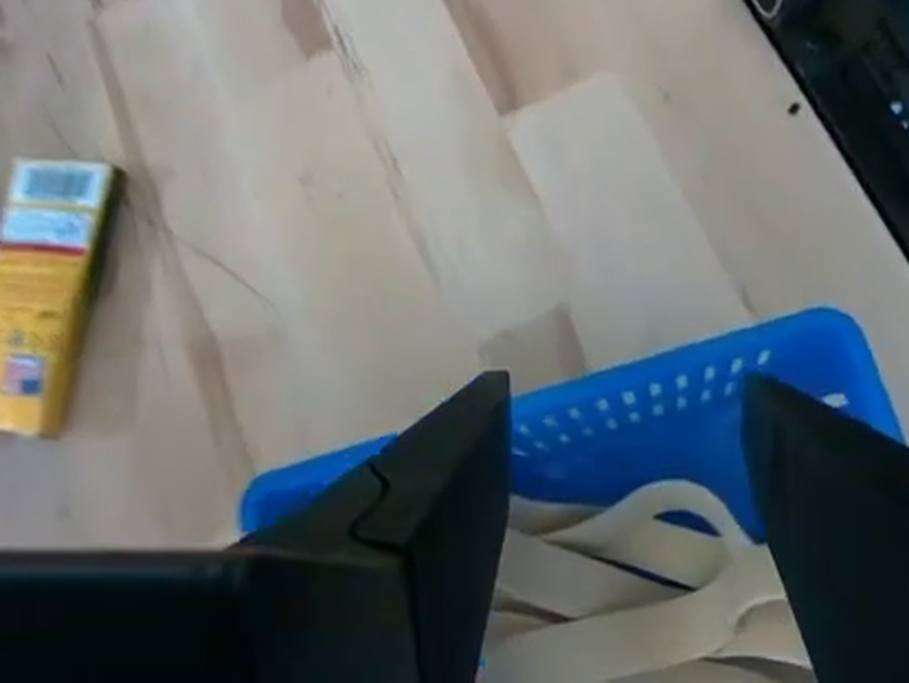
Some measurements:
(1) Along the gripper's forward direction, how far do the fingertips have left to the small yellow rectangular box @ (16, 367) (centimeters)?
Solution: 11.3 centimeters
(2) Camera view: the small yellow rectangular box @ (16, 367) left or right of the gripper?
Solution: left
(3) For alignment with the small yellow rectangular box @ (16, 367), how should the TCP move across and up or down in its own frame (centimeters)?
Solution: 19.1 centimeters to the left / 4.8 centimeters down
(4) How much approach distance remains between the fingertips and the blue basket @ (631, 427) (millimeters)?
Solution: 87 millimeters
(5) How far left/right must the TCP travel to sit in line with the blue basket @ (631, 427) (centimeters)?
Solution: 1.0 centimeters to the right
